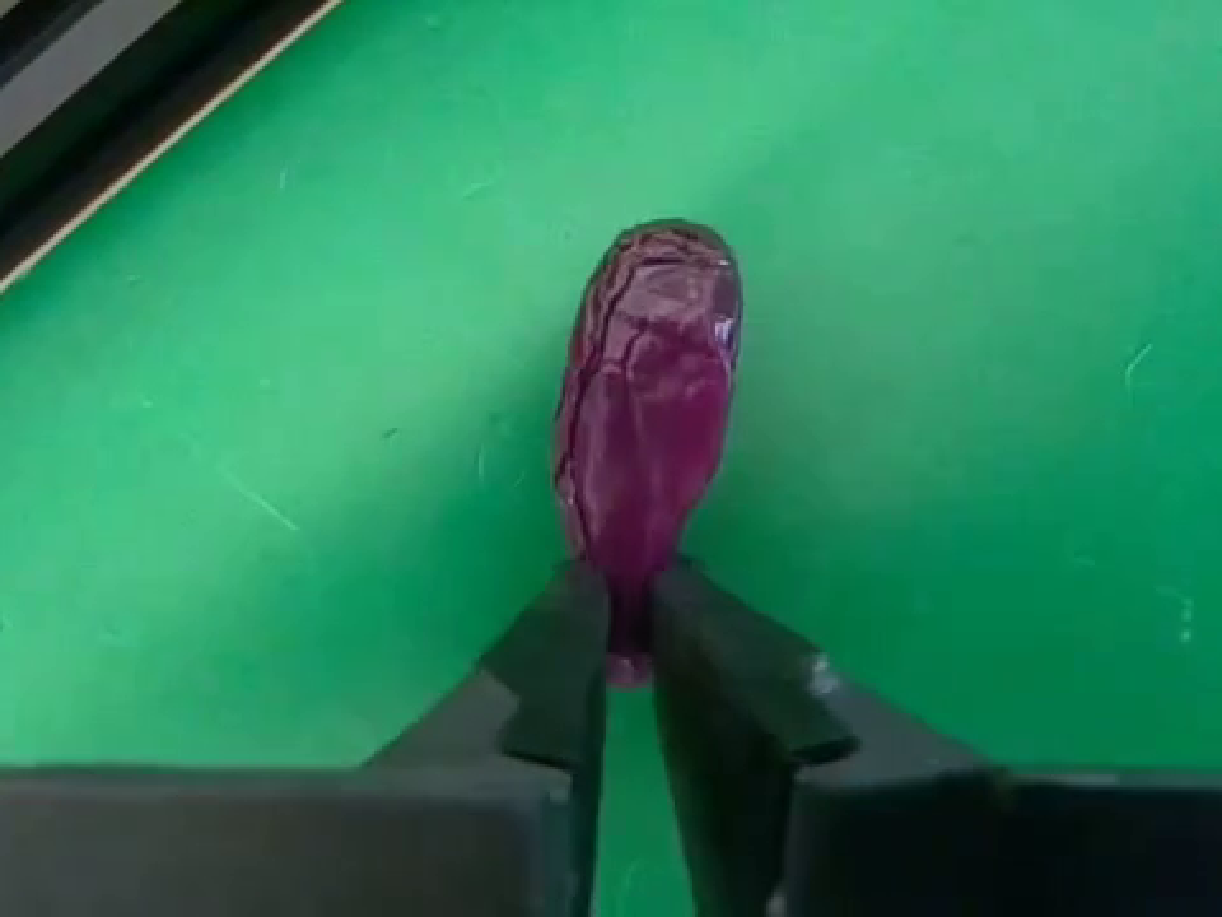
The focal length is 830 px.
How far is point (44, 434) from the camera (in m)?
0.12
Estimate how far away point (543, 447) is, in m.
0.12
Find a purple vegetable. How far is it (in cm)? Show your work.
Pixel: (640, 396)
Edge pixels: (557, 436), (715, 465)
Apparent size = √((715 - 557)² + (465 - 436)²) = 161 px
Physical size ≈ 2.0 cm
Depth = focal length × physical size / apparent size = 830 × 2.0 / 161 = 10.3 cm
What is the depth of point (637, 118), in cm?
11.2
